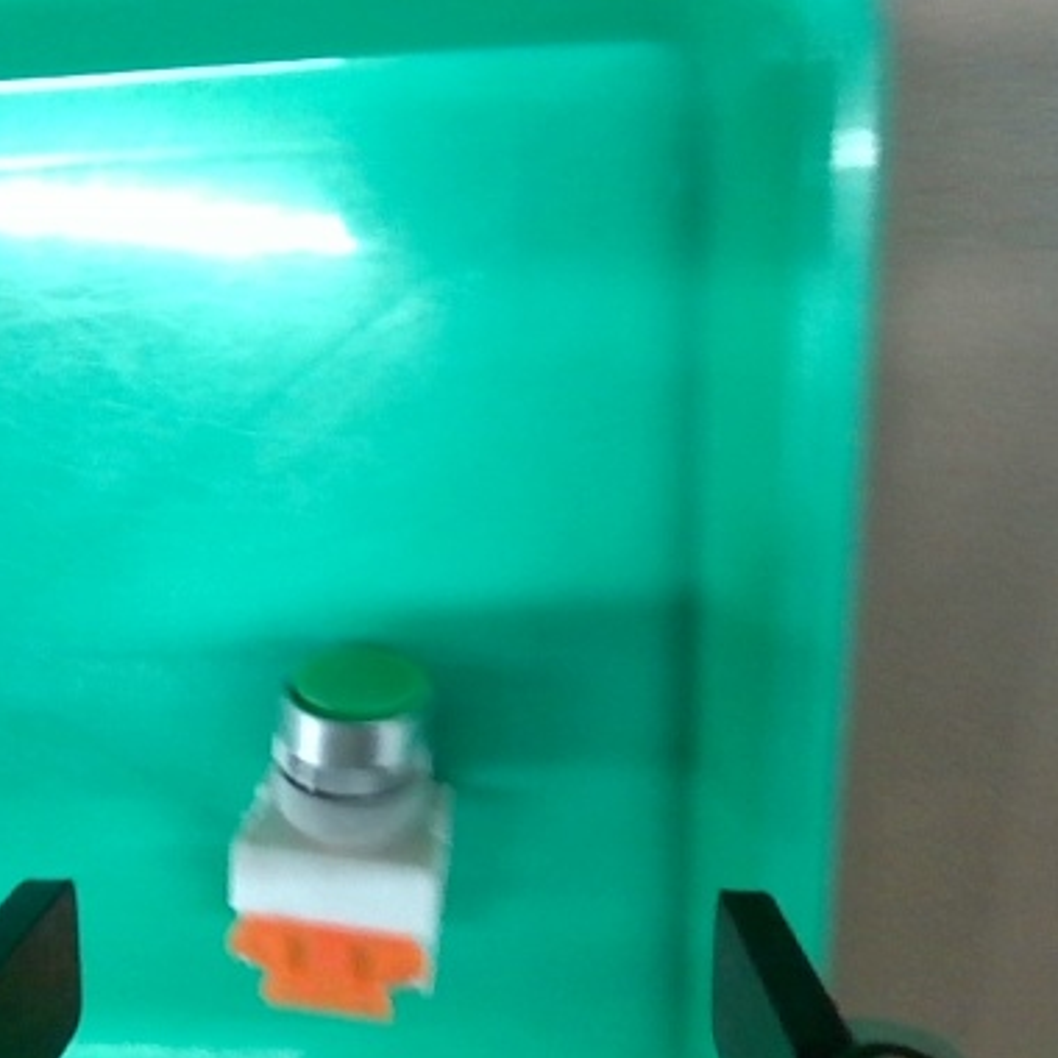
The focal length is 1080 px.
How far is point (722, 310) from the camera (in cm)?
17.7
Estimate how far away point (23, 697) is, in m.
0.215
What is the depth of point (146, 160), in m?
0.180
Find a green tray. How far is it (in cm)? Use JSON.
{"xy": [118, 302], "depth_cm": 18.8}
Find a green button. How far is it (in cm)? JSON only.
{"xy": [360, 683], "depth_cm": 19.1}
